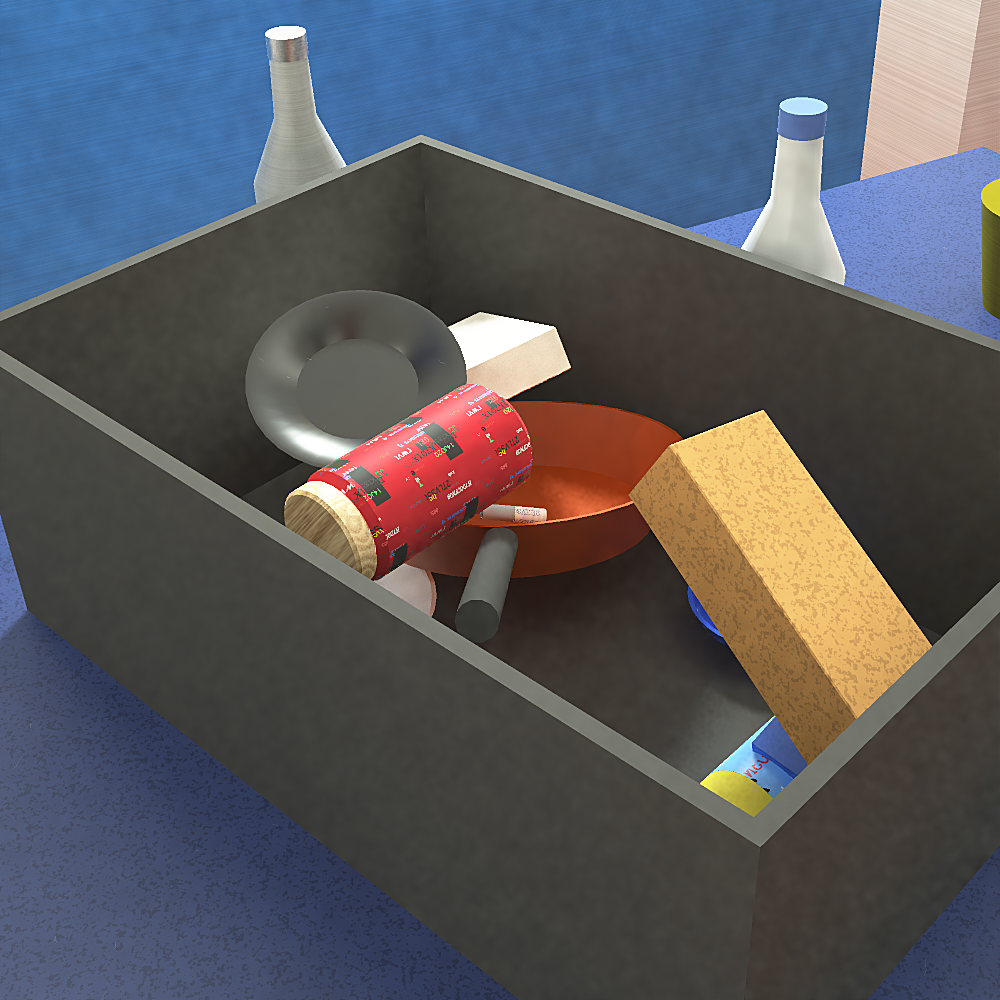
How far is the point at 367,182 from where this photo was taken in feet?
3.60

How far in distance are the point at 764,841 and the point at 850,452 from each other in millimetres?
447

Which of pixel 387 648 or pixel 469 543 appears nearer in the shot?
pixel 387 648

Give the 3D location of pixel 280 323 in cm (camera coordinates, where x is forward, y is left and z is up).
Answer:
(97.1, 14.3, 11.5)

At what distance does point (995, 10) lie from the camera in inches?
92.41

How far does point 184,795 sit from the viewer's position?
0.89m

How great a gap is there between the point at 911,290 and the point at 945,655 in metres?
0.79

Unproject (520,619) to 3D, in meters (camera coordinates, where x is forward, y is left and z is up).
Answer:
(1.005, -0.014, -0.081)

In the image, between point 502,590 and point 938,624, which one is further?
point 938,624

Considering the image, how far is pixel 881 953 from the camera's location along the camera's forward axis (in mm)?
746

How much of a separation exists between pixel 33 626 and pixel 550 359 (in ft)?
1.31

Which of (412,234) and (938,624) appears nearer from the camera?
(938,624)

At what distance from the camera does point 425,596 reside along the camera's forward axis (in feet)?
3.27

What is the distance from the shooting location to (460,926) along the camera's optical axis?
777mm

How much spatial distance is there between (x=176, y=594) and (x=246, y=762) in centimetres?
11.4

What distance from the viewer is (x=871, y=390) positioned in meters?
0.93

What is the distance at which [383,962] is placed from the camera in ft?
2.59
